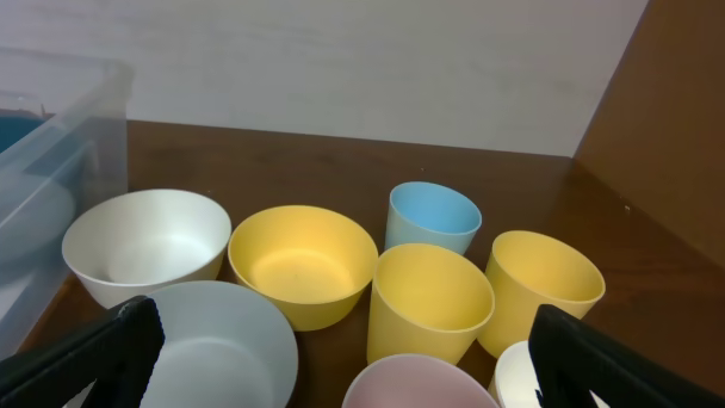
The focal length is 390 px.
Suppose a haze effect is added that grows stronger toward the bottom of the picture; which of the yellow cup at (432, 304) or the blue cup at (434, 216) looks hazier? the yellow cup
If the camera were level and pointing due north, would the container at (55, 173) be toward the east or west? west
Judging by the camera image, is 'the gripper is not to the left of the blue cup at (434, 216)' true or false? false
